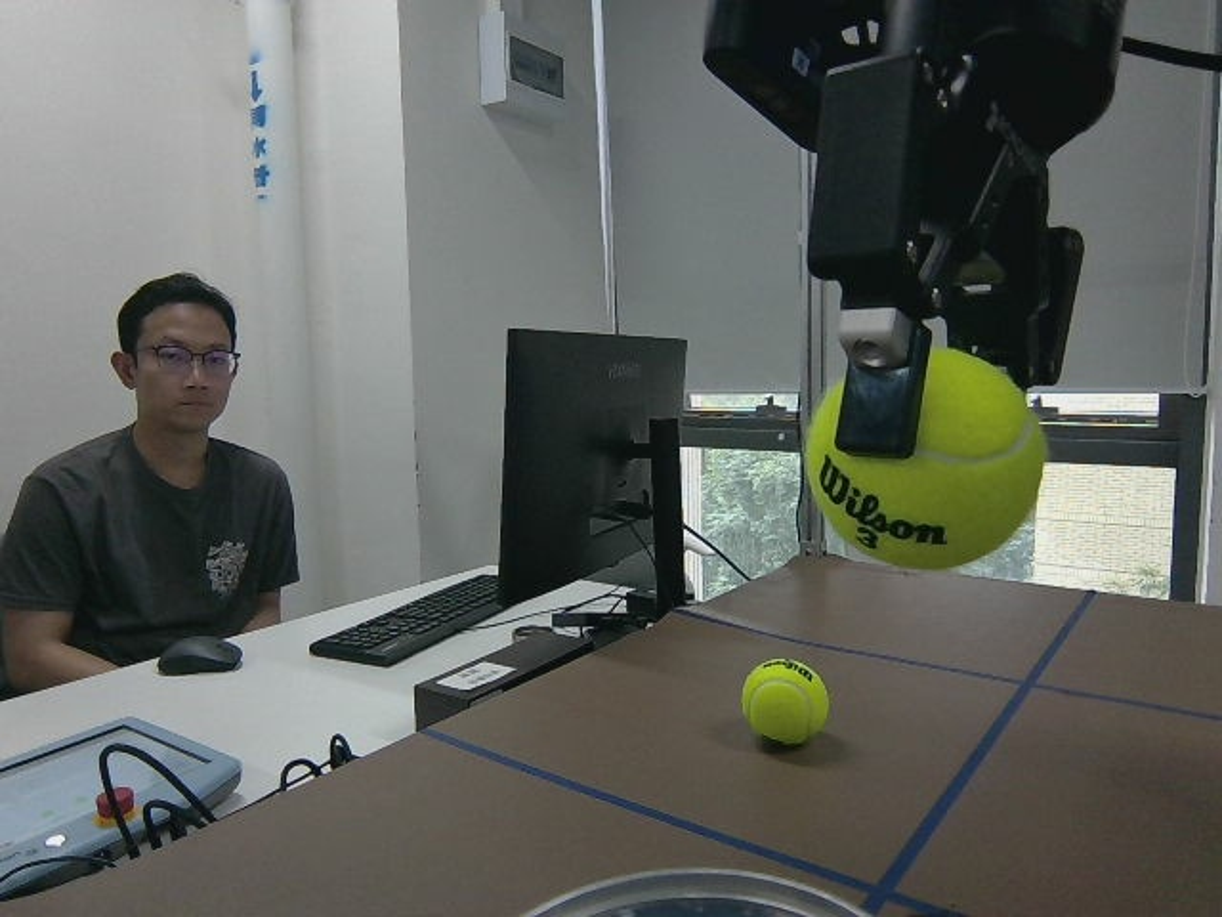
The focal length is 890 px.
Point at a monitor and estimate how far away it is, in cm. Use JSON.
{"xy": [592, 486], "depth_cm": 115.6}
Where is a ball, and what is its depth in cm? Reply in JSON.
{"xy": [787, 702], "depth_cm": 69.1}
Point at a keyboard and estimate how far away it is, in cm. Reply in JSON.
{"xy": [388, 639], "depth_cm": 125.8}
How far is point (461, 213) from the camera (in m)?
2.321
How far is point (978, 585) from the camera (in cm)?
117.4
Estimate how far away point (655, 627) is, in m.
1.020
